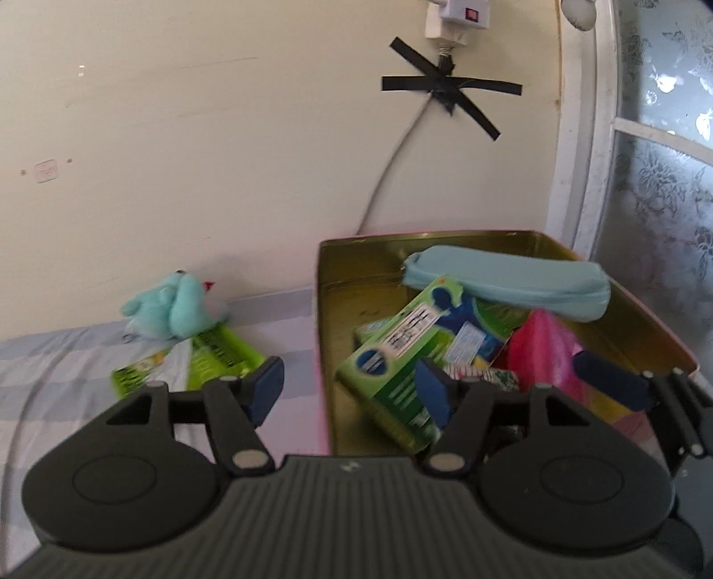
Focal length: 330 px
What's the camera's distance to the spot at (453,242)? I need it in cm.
The camera is 40.2 centimetres from the spot at (453,242).
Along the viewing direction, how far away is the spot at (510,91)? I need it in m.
Approximately 0.385 metres.
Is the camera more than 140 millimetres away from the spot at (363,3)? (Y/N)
Y
